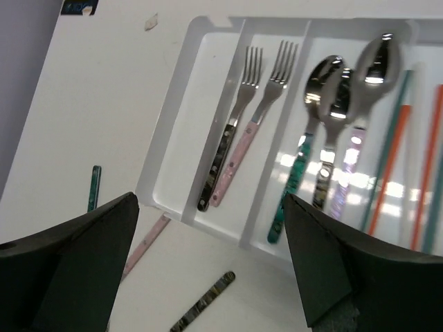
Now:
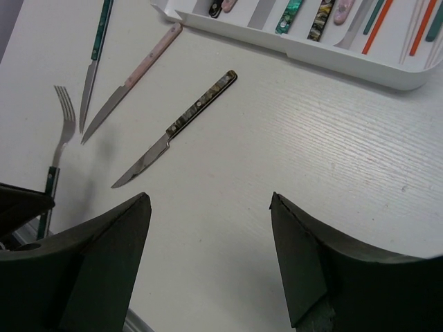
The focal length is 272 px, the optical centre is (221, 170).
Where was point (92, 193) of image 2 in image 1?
out of view
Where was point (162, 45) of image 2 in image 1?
[154, 234]
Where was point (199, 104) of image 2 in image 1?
[200, 305]
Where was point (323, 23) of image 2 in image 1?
hidden
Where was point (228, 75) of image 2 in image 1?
[226, 277]
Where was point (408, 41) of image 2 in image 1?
hidden
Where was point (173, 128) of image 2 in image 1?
[177, 329]
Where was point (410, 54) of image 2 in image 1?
hidden
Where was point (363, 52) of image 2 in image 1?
hidden
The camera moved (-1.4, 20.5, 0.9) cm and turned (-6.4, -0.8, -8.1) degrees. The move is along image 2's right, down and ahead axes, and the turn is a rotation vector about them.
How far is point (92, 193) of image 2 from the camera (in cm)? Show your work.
Match in image 1: out of view, so can't triangulate
Depth ≈ 40.9 cm
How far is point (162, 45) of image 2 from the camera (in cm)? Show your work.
Match in image 1: (154, 234)
Lens distortion: small
Without the rotation = (154, 234) rotated by (6.4, 0.8, 8.1) degrees = (153, 193)
Shift in y = 193 - 45 = 148 px
Pixels from centre = 193 - 170 = 23 px
Depth = (focal length · move down - pixels from centre · move ahead) / shift = (272 · 20.5 - 23 · 0.9) / 148 = (5576 - 20.7) / 148 = 5555.3 / 148 = 37.5 cm
